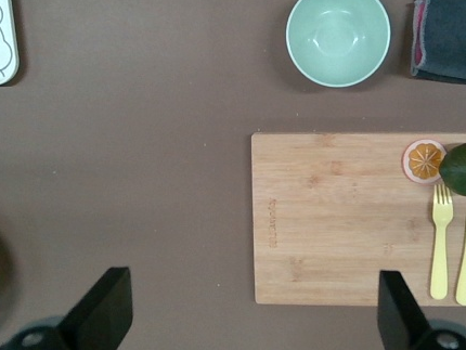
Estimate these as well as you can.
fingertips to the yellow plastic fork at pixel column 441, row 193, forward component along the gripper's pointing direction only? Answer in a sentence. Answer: The yellow plastic fork at pixel column 441, row 193 lies ahead of the gripper tips, along the gripper axis, by 367 mm.
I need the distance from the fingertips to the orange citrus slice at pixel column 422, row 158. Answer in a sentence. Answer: Measured from the fingertips, the orange citrus slice at pixel column 422, row 158 is 414 mm away.
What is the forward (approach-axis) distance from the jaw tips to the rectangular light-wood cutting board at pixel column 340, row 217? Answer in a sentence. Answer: The gripper's remaining advance to be level with the rectangular light-wood cutting board at pixel column 340, row 217 is 382 mm.
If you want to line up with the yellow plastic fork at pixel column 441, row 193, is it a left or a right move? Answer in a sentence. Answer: For alignment with the yellow plastic fork at pixel column 441, row 193, the direction of travel is right.
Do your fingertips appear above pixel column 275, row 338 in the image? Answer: Yes.
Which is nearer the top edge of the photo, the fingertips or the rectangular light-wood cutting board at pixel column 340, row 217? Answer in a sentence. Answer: The rectangular light-wood cutting board at pixel column 340, row 217 is closer to the top edge than the fingertips.
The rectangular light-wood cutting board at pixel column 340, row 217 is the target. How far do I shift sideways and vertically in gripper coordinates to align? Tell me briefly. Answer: You'd move 86 mm to the right and 104 mm down.
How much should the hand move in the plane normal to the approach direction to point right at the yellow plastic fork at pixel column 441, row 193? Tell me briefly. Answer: Shift 214 mm to the right and 68 mm down.
